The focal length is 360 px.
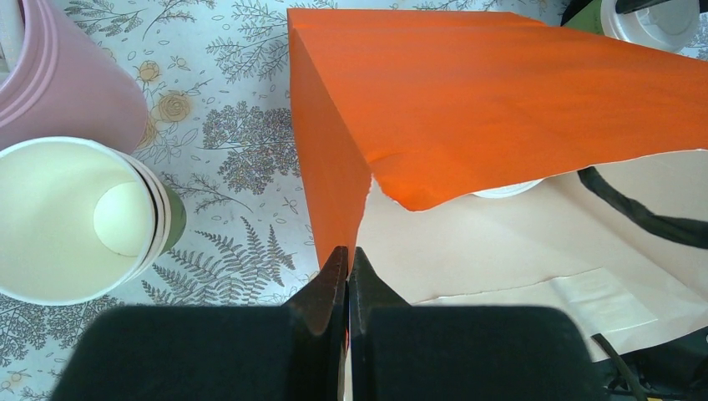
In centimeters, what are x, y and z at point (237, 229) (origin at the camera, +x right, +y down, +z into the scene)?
(-11.2, 2.4, 34.1)

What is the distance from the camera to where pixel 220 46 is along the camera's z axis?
0.34 meters

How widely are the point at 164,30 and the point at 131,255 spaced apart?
0.21m

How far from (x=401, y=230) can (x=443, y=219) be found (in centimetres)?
4.4

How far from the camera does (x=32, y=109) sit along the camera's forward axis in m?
0.19

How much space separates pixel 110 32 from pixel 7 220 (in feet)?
0.70

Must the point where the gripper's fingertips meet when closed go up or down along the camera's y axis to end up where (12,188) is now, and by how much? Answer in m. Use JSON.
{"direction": "up", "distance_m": 0.027}

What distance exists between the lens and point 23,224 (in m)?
0.21

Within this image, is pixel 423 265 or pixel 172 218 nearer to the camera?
pixel 172 218

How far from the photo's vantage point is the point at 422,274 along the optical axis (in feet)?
1.02

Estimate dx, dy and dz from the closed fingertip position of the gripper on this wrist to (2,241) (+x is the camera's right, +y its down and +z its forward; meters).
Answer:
(-0.186, 0.001, 0.040)

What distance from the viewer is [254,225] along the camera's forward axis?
1.130 feet

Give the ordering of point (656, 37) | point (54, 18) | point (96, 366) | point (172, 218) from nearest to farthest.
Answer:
1. point (96, 366)
2. point (54, 18)
3. point (172, 218)
4. point (656, 37)

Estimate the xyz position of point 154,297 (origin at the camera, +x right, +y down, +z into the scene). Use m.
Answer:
(-0.183, 0.085, 0.323)

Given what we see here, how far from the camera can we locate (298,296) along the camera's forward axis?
90mm

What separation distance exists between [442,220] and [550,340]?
1.002 ft

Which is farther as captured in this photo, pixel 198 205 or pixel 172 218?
pixel 198 205

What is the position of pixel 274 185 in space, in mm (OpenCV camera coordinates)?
(-79, -18, 350)

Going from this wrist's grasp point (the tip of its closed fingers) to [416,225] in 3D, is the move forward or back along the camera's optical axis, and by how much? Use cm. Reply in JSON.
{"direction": "forward", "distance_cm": 17.5}

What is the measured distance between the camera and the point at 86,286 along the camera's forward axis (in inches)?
7.79

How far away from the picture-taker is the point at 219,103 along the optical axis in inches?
13.47

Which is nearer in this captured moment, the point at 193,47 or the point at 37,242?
the point at 37,242

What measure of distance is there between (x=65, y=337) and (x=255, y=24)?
1.090ft

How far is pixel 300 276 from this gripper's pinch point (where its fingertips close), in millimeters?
216

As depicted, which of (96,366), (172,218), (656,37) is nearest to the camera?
(96,366)

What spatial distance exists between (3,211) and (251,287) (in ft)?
0.63

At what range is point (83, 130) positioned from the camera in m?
0.24
